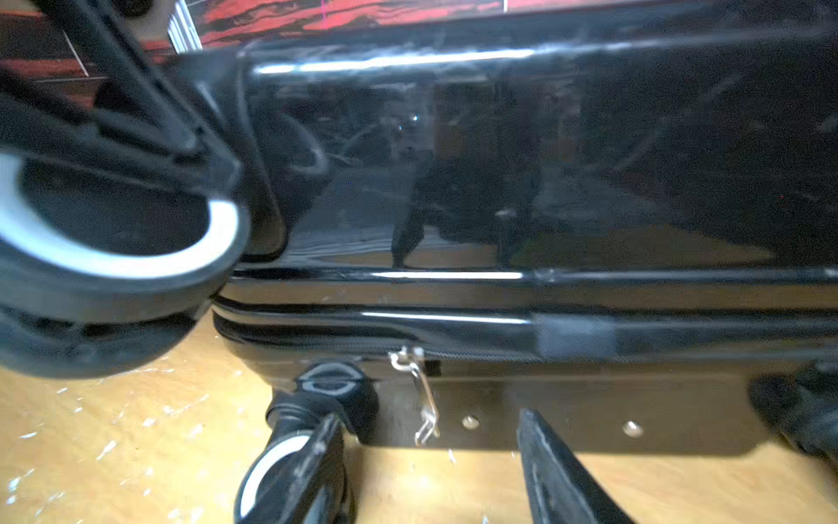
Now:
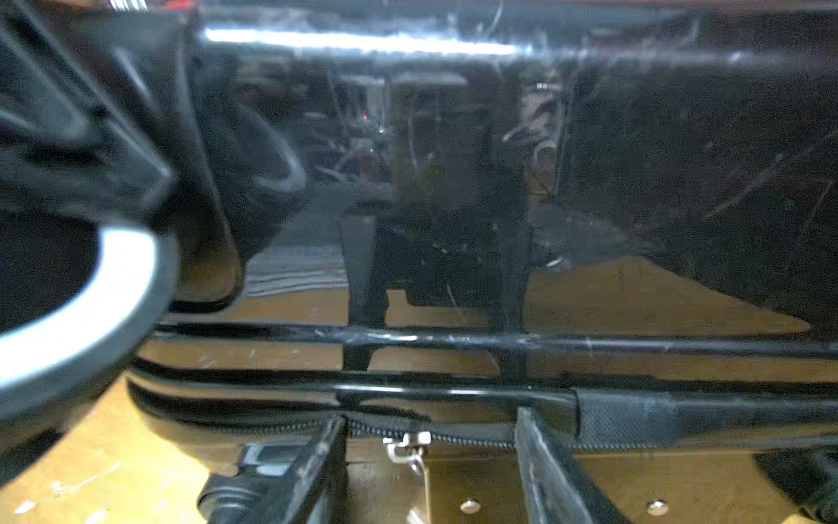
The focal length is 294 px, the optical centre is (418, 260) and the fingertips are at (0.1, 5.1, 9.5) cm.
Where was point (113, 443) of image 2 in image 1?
[201, 381]
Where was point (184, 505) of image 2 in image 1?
[255, 424]
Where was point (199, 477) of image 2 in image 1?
[266, 400]
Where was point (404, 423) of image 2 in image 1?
[408, 342]
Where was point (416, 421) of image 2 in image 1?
[417, 341]
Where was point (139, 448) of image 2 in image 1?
[219, 385]
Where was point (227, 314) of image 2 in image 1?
[279, 262]
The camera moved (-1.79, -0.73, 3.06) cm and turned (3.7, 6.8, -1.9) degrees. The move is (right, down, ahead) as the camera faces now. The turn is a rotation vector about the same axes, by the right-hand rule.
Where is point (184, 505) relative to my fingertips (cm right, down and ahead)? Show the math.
In image 1: (255, 424)
Lens distortion: small
Corrected for the turn = (255, 424) rotated by (-3.7, -6.8, 1.9) degrees = (191, 458)
Disparity in y = 458 - 505 = -47 px
Pixels from centre = 458 - 260 = 198 px
Depth = (focal length * move down - pixels from centre * move ahead) / disparity = (294 * (-0.73) - 198 * 3.06) / (-47) = (-214.62 - 605.88) / (-47) = -820.5 / (-47) = 17.5 cm
Right of the camera: about -14.0 cm
Down from the camera: about 13.6 cm
From the fingertips = (right, down, depth) - fingertips = (-14.0, 13.6, 17.5) - (0.1, 5.1, 9.5) = (-14.1, 8.5, 8.0) cm
Between the fingers? no
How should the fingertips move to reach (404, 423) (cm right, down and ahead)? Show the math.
In image 1: (408, 342)
Lens distortion: small
Corrected for the turn = (408, 342) rotated by (-3.7, -6.8, 1.9) degrees = (369, 363)
Disparity in y = 363 - 423 = -60 px
Pixels from centre = 363 - 260 = 103 px
Depth = (focal length * move down - pixels from centre * move ahead) / disparity = (294 * (-0.73) - 103 * 3.06) / (-60) = (-214.62 - 315.18) / (-60) = -529.8 / (-60) = 8.8 cm
Right of the camera: about -0.4 cm
Down from the camera: about 4.6 cm
From the fingertips = (right, down, depth) - fingertips = (-0.4, 4.6, 8.8) - (0.1, 5.1, 9.5) = (-0.5, -0.5, -0.7) cm
Between the fingers? yes
